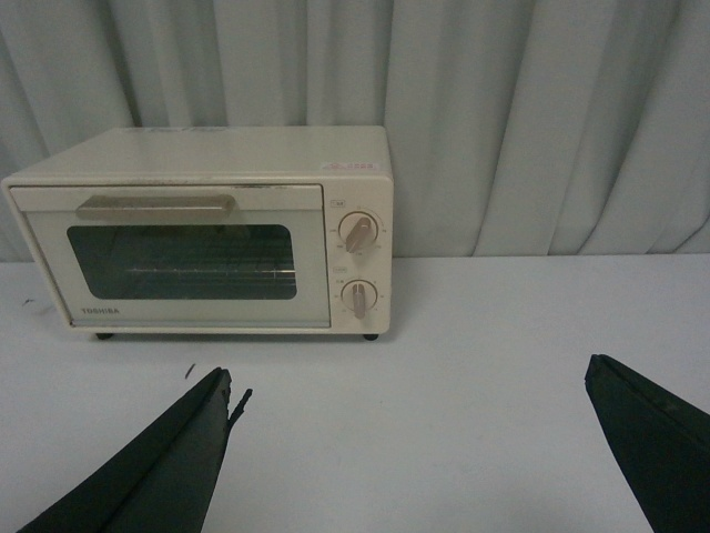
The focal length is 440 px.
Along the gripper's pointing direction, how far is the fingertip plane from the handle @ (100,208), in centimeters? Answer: About 26.2 cm.
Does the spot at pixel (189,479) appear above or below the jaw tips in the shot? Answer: Below.
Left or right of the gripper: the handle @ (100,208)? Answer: Left.
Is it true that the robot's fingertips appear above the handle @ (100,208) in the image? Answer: No.
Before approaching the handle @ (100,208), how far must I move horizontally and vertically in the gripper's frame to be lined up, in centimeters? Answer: Left by 21.9 cm and down by 6.6 cm.
